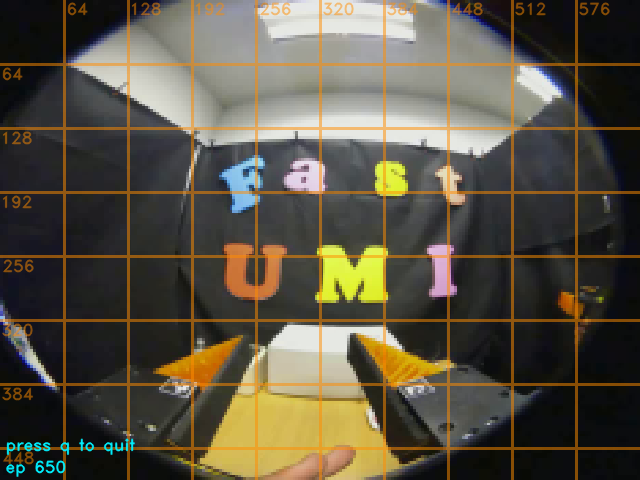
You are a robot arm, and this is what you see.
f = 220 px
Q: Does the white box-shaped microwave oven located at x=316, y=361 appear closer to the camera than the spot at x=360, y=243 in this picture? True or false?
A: True.
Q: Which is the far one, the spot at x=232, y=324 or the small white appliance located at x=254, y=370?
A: The spot at x=232, y=324.
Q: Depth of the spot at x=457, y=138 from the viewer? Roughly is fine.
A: 135 cm.
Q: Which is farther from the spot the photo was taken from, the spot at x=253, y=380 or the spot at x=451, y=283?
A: The spot at x=451, y=283.
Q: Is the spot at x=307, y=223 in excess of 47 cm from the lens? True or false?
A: True.
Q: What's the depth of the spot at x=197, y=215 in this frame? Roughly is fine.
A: 97 cm.
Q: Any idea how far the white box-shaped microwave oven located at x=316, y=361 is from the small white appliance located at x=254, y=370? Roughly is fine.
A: 20 cm.
